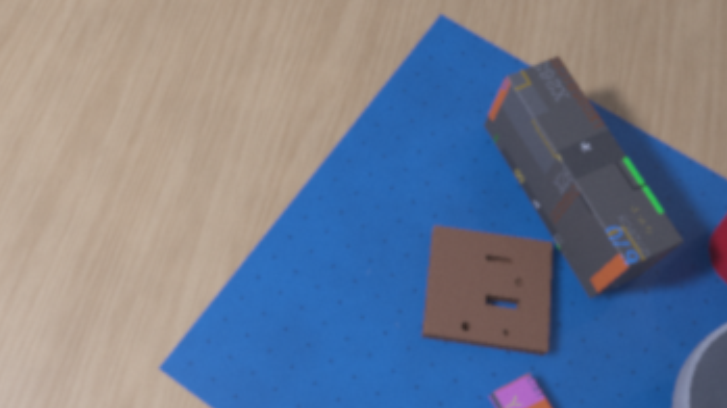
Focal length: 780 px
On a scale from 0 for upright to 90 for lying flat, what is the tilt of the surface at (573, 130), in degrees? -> 90
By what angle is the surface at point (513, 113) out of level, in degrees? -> 90
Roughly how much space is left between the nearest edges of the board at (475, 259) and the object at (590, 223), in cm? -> 0.6
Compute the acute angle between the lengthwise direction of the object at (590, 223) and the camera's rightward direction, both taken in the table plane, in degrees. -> 64
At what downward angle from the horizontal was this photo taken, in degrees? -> 65
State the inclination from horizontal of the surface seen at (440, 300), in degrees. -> 1
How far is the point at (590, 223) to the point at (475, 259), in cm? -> 7.4
